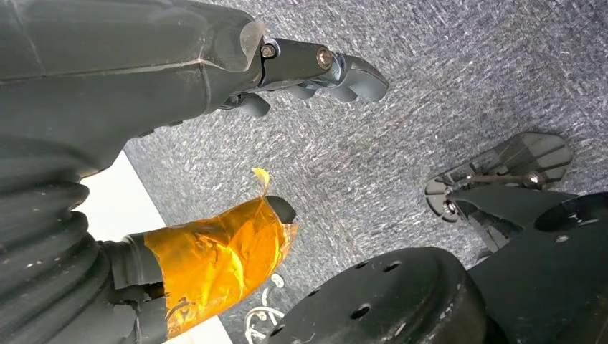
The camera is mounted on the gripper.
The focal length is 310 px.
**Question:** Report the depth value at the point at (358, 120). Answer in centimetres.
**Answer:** 77.1

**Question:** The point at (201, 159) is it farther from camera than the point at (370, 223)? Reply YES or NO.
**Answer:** YES.

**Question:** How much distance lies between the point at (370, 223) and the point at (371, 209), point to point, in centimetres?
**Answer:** 4.4

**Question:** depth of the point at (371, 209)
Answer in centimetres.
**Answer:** 82.8

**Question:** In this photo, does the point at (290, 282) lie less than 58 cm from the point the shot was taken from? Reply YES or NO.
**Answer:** NO.

